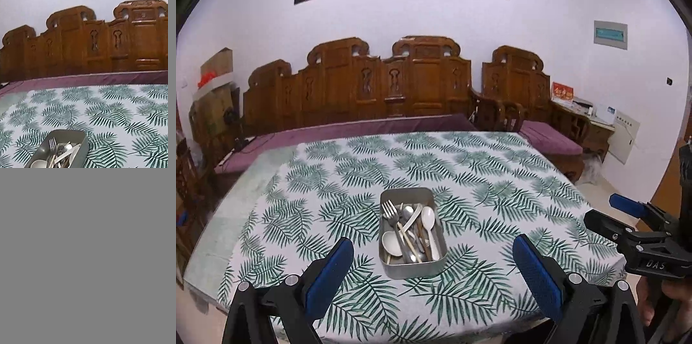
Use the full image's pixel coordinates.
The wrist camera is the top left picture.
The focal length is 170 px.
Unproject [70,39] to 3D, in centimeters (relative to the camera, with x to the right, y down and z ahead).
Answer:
(-14.2, -45.3, 167.6)

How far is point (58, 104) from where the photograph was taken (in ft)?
2.68

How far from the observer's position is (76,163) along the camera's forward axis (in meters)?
0.38

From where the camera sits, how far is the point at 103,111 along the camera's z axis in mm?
667

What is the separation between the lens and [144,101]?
0.69m

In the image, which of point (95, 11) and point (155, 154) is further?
point (95, 11)

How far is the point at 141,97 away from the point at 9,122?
0.62 metres

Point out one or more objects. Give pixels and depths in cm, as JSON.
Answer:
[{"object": "white spoon", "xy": [38, 167], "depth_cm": 39.7}, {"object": "metal tray", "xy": [77, 161], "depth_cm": 38.5}, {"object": "fork", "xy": [52, 145], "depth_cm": 49.2}, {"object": "tabletop", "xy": [160, 136], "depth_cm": 45.7}]

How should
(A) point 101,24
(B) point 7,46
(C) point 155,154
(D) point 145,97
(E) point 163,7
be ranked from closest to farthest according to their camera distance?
(C) point 155,154 → (D) point 145,97 → (E) point 163,7 → (A) point 101,24 → (B) point 7,46

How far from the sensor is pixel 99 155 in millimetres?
439

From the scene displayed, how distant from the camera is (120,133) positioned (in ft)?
1.68

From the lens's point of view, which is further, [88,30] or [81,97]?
[88,30]

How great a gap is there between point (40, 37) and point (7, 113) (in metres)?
1.16

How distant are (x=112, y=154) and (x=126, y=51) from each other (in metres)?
1.19

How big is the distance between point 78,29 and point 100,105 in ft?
3.65

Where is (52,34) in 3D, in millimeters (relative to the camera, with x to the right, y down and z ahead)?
(-339, -534, 1747)

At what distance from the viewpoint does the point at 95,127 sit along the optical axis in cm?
57.2

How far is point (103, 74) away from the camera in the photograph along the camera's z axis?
1508mm
